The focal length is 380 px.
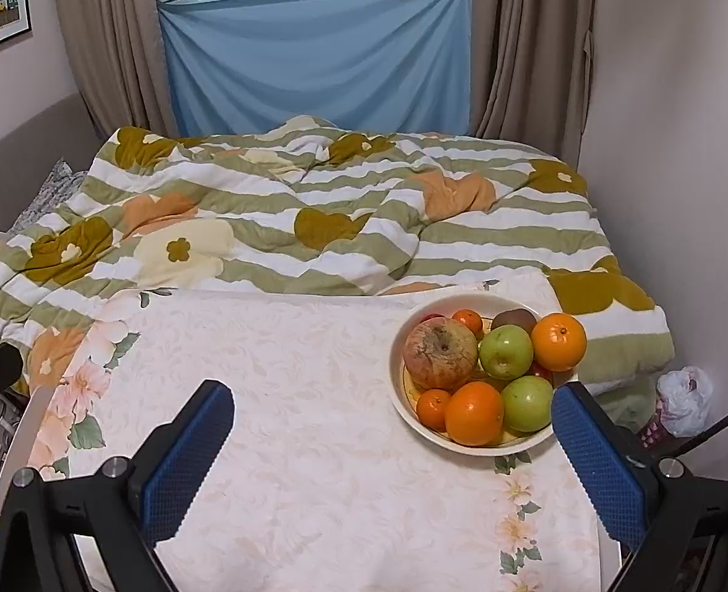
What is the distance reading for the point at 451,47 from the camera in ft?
4.093

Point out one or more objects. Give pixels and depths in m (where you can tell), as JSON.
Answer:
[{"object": "kiwi", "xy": [514, 318]}, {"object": "big red-yellow apple", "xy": [442, 354], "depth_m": 0.342}, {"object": "pale floral cloth", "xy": [326, 474], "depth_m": 0.327}, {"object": "cream bowl", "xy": [407, 412], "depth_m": 0.333}, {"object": "white plastic bag", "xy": [683, 401], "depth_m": 0.561}, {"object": "striped flowered quilt", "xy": [297, 221], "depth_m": 0.863}]

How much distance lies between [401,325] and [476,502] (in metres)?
0.199

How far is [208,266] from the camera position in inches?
32.96

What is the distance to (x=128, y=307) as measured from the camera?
0.498 meters

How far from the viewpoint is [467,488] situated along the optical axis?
30.7cm

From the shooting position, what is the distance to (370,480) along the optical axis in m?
0.321

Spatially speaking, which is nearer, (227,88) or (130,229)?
(130,229)

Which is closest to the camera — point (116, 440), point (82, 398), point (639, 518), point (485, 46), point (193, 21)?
point (639, 518)

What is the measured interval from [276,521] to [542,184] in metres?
1.056

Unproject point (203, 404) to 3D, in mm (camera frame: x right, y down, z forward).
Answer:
(-45, 30, 97)

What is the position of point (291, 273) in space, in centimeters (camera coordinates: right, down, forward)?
(-15.4, -4.6, 79.9)

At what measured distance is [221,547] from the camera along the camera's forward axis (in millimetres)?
274

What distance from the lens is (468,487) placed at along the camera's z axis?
1.006ft

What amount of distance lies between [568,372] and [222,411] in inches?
13.64

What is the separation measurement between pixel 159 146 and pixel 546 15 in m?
1.397

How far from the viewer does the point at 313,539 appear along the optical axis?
0.927ft

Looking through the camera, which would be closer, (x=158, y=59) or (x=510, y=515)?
(x=510, y=515)
